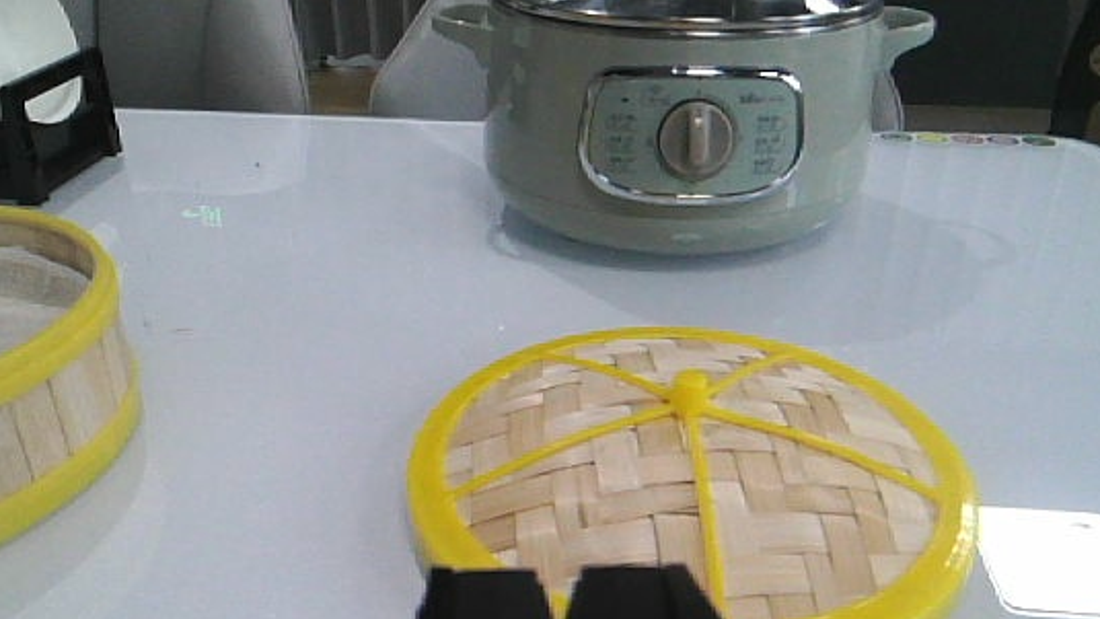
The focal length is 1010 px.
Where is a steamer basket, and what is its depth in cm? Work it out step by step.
Position in the image: (745, 459)
Edges: (441, 407), (968, 575)
Apparent span = sqrt((968 - 441)^2 + (575 - 407)^2) = 553 px
Real span ≈ 21.2 cm
Distance = focal length * real span / apparent span = 1010 * 21.2 / 553 = 38.7 cm
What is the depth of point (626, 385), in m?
0.415
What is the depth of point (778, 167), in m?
0.555
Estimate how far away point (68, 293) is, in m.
0.478
